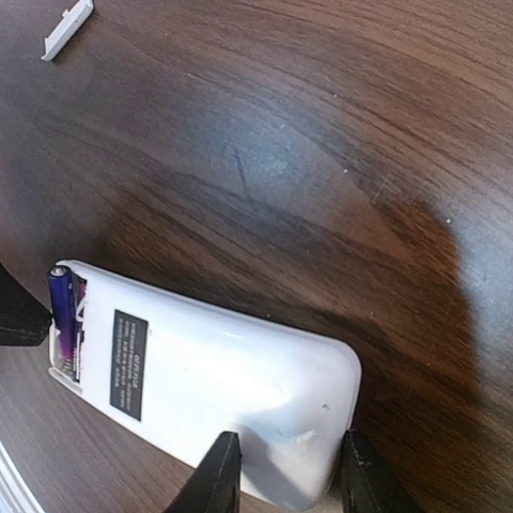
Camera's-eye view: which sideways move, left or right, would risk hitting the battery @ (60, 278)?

Left.

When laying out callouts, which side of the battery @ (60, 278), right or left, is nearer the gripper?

Right.

